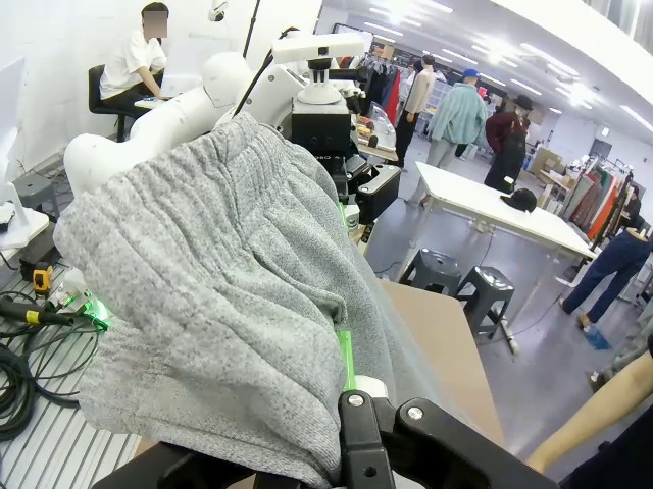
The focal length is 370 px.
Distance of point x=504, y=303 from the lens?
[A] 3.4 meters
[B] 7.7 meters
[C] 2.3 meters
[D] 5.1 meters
[C]
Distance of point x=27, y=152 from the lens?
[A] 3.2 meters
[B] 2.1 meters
[B]
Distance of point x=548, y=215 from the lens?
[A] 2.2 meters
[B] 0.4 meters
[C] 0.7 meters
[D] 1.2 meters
[A]
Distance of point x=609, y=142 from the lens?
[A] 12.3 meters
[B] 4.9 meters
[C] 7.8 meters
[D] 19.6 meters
[B]
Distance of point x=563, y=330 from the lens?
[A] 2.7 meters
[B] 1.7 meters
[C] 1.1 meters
[A]
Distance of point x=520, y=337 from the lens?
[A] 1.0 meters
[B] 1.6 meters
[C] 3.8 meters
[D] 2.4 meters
[D]
